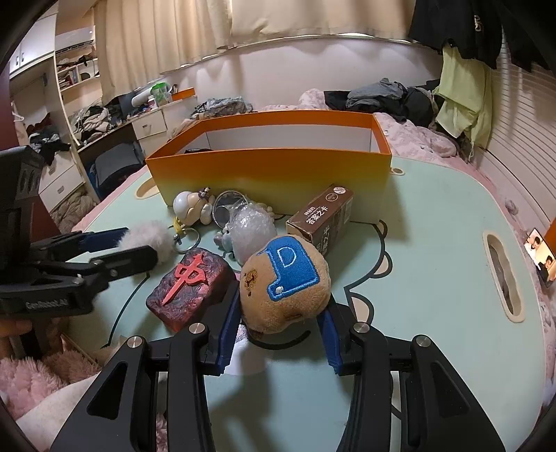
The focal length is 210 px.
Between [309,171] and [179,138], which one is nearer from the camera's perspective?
[309,171]

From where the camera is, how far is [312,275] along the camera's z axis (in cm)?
8.9

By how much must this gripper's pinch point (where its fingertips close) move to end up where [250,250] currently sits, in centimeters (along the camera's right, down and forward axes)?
(-1.8, -2.6, 0.8)

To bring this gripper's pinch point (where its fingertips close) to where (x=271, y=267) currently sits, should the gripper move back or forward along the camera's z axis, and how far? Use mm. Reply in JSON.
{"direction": "back", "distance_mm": 32}

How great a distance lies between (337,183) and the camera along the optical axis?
15.1 cm

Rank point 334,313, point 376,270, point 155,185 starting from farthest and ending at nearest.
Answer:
1. point 155,185
2. point 376,270
3. point 334,313

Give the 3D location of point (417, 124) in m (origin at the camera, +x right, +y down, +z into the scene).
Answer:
(0.716, -0.552, 0.804)

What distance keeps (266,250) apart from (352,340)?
5.9 centimetres

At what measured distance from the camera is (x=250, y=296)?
95mm

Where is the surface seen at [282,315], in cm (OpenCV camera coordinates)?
(0.3, 3.5, 8.8)

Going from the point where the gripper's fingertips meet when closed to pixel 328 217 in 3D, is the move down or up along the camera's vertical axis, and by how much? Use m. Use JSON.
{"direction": "up", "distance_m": 0.046}

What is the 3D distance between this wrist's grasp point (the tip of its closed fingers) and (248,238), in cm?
3.9

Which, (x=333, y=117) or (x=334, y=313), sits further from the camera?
(x=333, y=117)

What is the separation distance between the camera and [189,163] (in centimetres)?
17.4

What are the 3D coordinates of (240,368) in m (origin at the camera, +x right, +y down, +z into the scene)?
(-0.021, 0.077, 0.104)

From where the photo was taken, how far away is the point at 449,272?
124mm

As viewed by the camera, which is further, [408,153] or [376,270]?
[408,153]

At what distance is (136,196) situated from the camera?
276mm

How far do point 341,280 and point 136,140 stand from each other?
76.96 inches

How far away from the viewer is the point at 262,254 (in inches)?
4.14

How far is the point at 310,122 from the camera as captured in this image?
23.4 centimetres

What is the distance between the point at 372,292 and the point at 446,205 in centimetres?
14.9

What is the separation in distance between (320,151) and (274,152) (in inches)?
1.32

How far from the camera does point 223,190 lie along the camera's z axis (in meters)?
0.19

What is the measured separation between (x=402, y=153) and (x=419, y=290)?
590mm

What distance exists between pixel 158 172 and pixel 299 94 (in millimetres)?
1353

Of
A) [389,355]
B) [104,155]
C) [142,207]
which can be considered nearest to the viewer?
[389,355]
